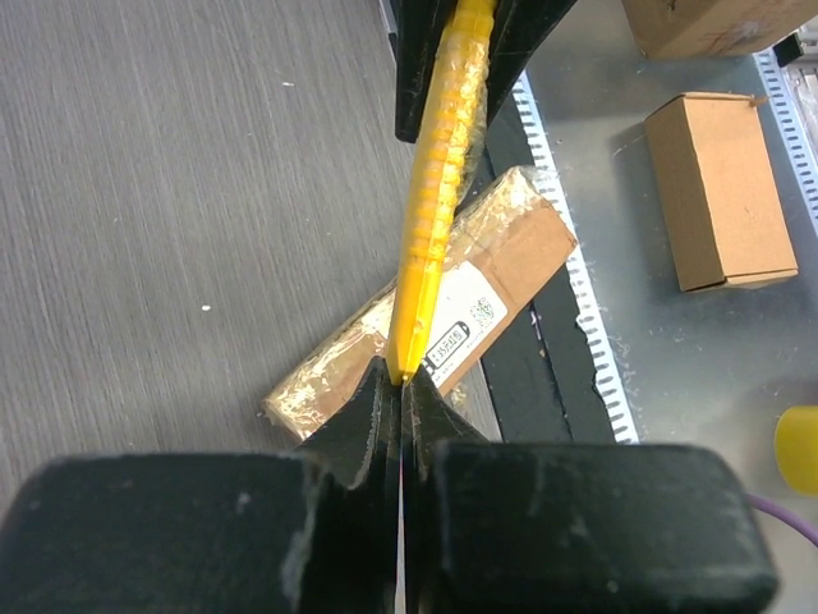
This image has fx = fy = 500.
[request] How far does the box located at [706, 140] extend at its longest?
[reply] About 185 millimeters.
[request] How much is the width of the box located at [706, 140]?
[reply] Around 103 millimeters, I'd say.
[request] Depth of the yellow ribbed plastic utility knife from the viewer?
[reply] Approximately 99 millimeters.
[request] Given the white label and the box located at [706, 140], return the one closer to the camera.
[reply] The white label is nearer the lens.
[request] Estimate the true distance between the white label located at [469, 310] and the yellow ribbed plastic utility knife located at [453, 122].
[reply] I'd say 224 millimeters.
